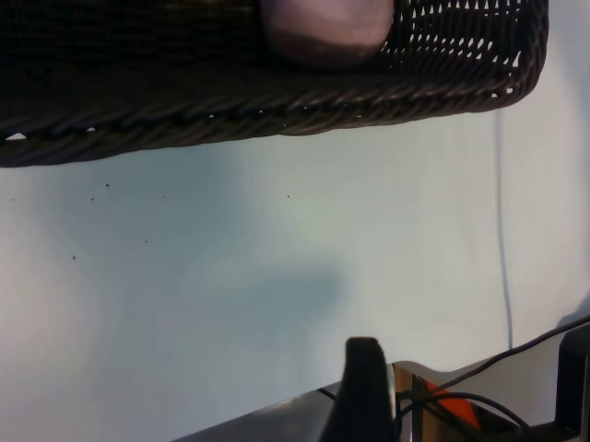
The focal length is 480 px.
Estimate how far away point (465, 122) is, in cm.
38.7
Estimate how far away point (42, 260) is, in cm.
25.7
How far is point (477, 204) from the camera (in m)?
0.41
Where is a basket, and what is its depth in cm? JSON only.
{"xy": [230, 110], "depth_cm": 19.0}
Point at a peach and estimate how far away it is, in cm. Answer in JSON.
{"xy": [324, 32], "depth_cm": 28.0}
